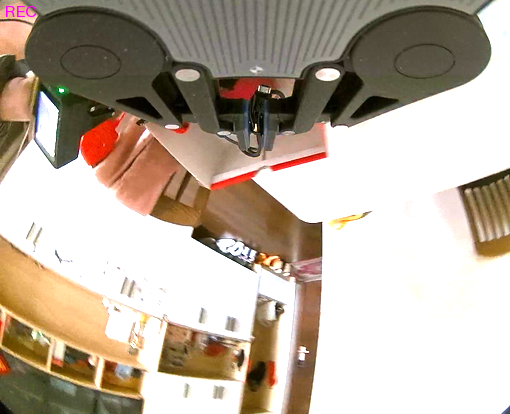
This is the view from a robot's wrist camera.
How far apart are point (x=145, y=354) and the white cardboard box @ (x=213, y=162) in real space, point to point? 75.5 inches
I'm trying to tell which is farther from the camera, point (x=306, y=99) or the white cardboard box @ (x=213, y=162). The white cardboard box @ (x=213, y=162)
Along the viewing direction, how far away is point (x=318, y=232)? 83.2 inches
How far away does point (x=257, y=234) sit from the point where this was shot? 89.4 inches
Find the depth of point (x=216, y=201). 76.2 inches
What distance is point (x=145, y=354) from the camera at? 59.4 inches
